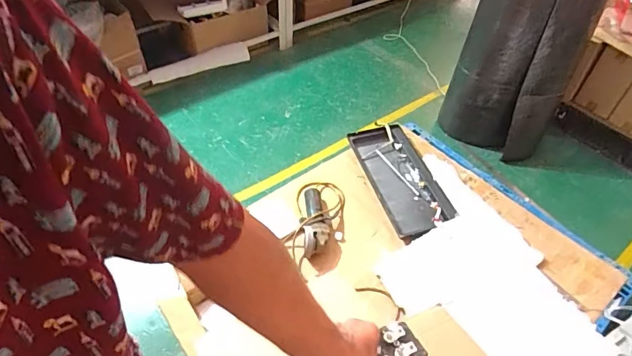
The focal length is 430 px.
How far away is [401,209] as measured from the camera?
167.3 centimetres

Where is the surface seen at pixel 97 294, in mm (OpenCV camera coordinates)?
(-108, 57, 212)

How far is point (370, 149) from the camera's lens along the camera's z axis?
1.848m

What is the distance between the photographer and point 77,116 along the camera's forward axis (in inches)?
7.25

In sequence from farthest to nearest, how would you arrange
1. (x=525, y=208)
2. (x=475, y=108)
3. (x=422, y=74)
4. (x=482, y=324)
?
(x=422, y=74) → (x=475, y=108) → (x=525, y=208) → (x=482, y=324)

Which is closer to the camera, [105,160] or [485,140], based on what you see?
[105,160]

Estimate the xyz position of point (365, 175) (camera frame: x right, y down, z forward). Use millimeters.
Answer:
(204, -9, 1757)

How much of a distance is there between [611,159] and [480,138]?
697 mm

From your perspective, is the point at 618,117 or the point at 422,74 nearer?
the point at 618,117

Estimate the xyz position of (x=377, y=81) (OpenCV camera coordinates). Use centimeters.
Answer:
(36.6, -56.9, 253.7)

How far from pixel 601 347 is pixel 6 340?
158.4cm

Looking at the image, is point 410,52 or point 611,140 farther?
point 410,52

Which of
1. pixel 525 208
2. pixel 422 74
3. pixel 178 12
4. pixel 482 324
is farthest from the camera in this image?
pixel 422 74

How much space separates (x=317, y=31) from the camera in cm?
271.8

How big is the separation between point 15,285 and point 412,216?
152.0 centimetres

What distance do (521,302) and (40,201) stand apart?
59.86 inches

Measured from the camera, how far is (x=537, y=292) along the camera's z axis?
1436 millimetres

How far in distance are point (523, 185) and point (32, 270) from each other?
216.2cm

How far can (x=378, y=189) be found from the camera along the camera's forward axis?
5.717 feet

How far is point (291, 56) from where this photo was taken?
8.406ft

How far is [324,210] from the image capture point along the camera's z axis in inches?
62.06

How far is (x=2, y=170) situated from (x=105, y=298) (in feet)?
0.278

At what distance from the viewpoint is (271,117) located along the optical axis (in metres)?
2.235
